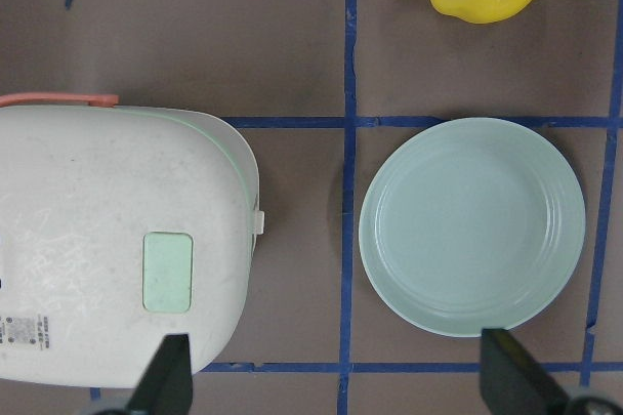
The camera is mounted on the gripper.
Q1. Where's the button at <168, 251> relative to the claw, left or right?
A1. Left

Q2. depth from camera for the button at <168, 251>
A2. About 10.0 inches

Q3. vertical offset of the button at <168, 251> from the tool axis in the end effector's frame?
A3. 0.2 inches up

